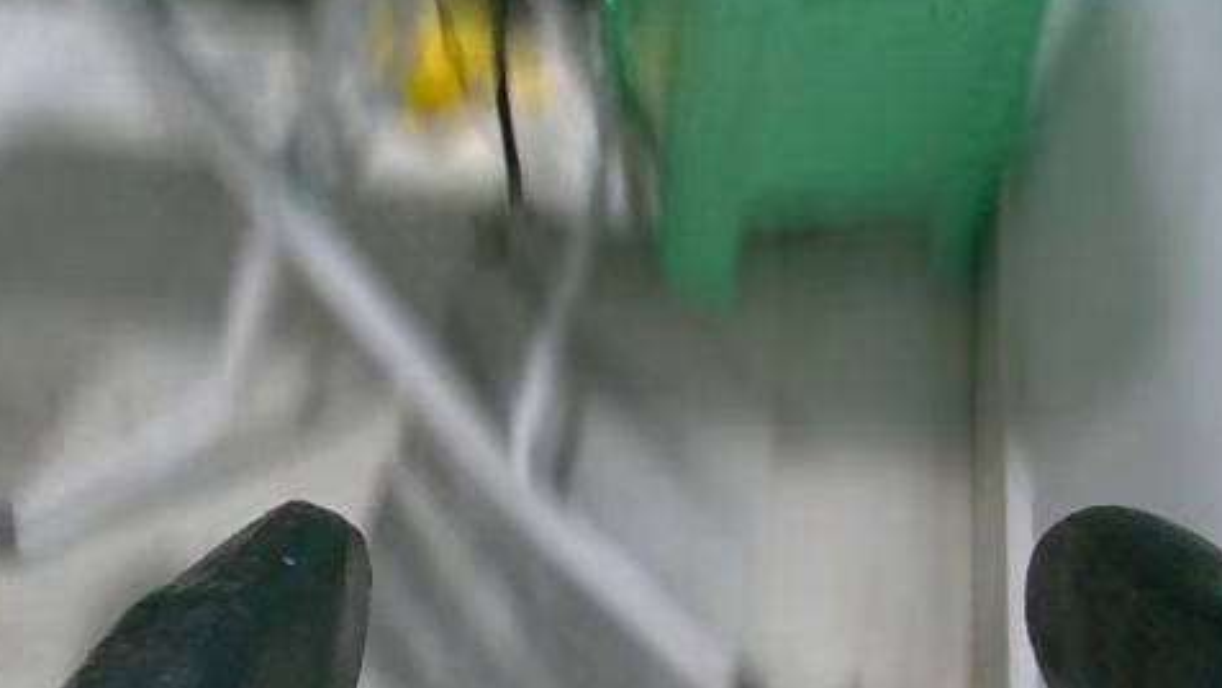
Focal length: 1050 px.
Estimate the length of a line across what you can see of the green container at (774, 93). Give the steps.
Actual size ≈ 37.0 cm
Edge pixels: (622, 93), (1033, 93)
Size in the image = 1033 - 622 = 411 px
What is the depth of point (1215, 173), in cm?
54.2
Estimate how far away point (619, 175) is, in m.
1.091
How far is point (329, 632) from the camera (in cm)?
8.7
